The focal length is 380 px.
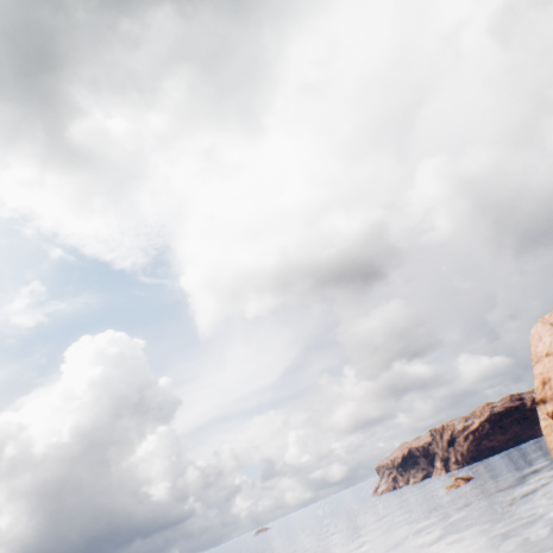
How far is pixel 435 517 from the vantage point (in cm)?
7875

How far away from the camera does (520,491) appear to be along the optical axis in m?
70.3

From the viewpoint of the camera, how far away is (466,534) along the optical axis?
58167 millimetres

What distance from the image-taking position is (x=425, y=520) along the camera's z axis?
8079 centimetres

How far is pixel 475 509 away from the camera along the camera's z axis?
71481mm
